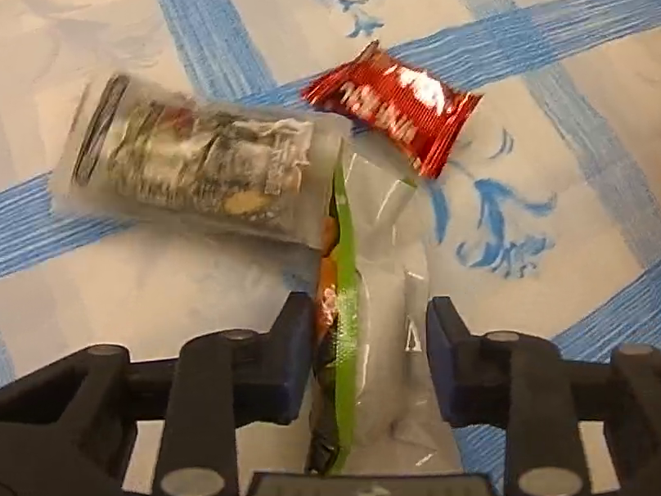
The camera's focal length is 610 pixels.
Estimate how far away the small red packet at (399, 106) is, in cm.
21.2
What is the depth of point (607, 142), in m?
0.224
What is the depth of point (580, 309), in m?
0.190
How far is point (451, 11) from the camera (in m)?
0.238
